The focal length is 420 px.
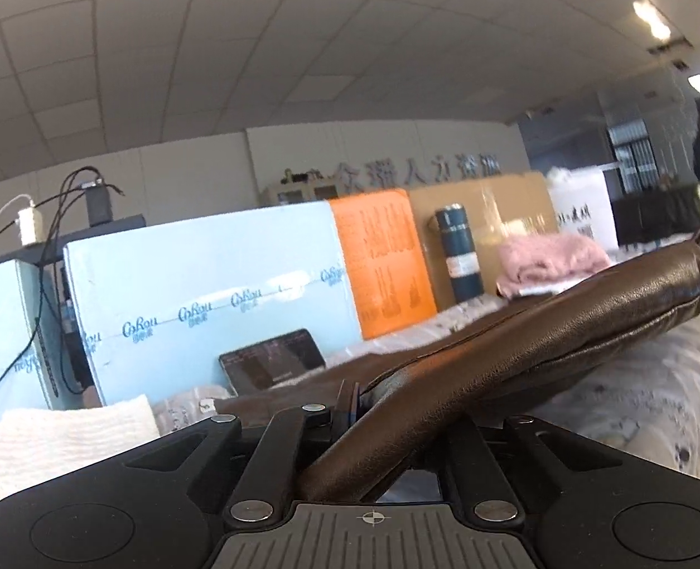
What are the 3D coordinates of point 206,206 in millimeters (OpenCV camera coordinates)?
(-1391, -746, 3816)

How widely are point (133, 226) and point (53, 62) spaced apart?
2372 millimetres

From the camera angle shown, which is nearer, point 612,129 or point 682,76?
point 682,76

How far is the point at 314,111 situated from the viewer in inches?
158.40

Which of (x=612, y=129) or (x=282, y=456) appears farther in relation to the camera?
(x=612, y=129)

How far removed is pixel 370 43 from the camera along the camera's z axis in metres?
2.876

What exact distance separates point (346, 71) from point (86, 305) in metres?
3.410

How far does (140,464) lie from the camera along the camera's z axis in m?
0.074

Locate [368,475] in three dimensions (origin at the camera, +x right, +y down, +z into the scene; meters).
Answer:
(0.004, 0.039, 0.080)

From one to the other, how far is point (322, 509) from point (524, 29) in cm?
384.8

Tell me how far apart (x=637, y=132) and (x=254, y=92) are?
521.1 cm

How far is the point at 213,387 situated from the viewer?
0.544 m

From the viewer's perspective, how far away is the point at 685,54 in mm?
3003

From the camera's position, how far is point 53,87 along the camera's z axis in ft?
6.739

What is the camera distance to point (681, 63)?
3.238m

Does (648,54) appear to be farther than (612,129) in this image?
No

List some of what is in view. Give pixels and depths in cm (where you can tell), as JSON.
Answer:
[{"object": "orange box", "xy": [391, 260], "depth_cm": 80.5}, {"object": "printed sheet", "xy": [653, 406]}, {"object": "brown leather jacket", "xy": [541, 333], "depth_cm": 9.2}, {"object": "dark flask", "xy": [458, 249], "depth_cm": 78.2}]

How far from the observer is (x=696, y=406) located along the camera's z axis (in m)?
0.210
